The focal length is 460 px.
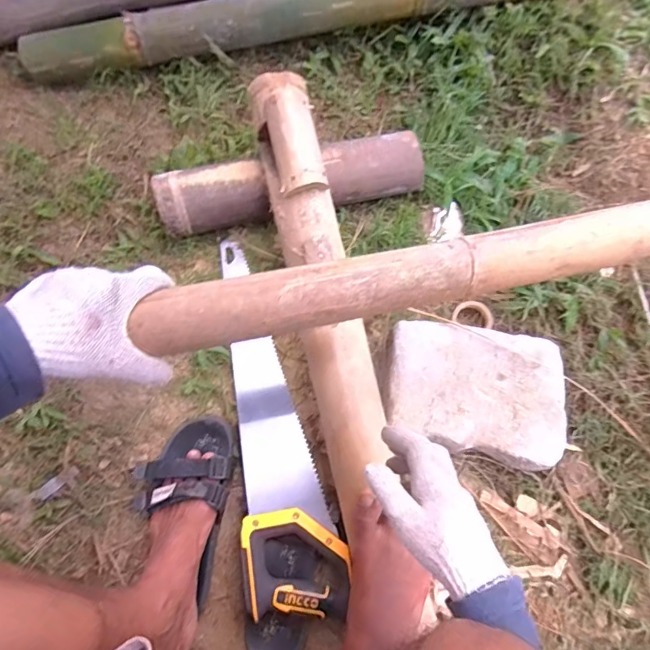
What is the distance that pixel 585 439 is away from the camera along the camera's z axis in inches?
26.65

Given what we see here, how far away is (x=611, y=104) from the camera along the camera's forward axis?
2.623 feet

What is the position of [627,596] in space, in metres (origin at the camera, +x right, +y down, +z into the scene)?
(0.418, 0.374, 0.629)

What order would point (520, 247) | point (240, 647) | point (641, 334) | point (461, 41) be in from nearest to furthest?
point (520, 247)
point (240, 647)
point (641, 334)
point (461, 41)

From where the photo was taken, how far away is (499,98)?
0.85m

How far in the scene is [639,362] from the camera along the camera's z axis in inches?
26.78

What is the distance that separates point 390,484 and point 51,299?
333mm

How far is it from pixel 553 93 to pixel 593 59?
0.08 metres

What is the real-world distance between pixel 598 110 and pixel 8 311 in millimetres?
932

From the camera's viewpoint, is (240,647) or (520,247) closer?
(520,247)

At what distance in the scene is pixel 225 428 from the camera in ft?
2.21

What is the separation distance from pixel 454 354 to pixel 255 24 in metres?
0.67

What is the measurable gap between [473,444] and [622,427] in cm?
23.5

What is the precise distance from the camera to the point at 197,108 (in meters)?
0.83

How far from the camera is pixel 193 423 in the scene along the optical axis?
67.0cm

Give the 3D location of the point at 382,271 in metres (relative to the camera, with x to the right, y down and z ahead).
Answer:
(0.055, -0.051, 0.437)

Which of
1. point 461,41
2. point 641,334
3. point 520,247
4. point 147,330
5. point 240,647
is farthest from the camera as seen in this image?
point 461,41

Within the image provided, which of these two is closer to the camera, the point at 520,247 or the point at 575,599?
the point at 520,247

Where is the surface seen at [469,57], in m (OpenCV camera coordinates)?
(0.260, -0.482, 0.821)

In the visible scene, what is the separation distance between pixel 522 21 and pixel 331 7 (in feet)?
1.17

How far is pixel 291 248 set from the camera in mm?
638

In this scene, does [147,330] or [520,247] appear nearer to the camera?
[147,330]

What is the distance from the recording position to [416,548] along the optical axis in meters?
0.39
